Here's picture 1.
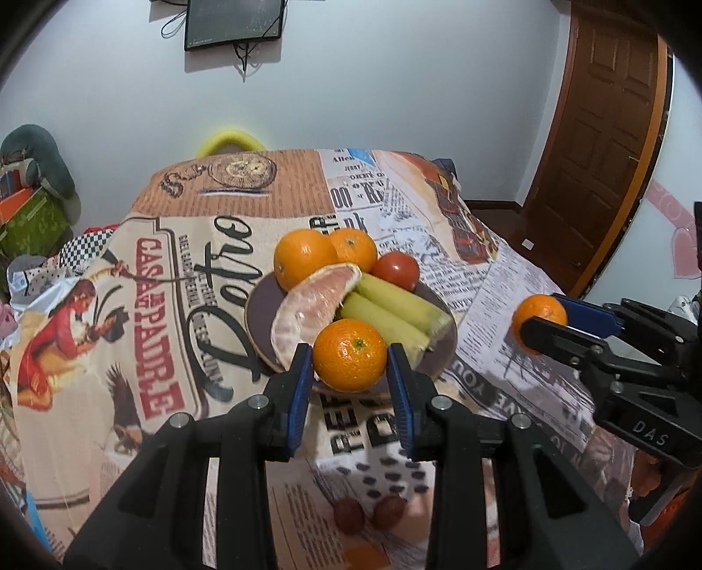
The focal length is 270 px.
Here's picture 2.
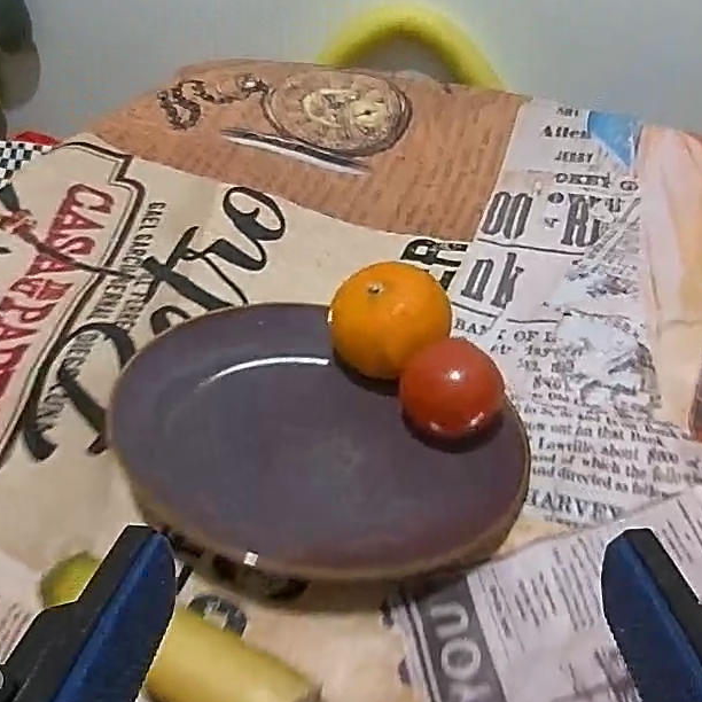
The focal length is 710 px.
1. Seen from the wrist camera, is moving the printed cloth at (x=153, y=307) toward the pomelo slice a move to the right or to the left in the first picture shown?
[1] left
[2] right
2
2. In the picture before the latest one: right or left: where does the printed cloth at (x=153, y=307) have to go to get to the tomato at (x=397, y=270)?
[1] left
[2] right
2
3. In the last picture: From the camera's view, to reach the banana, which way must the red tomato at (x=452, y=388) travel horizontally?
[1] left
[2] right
1
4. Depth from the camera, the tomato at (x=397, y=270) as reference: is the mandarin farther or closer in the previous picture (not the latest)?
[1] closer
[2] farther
1
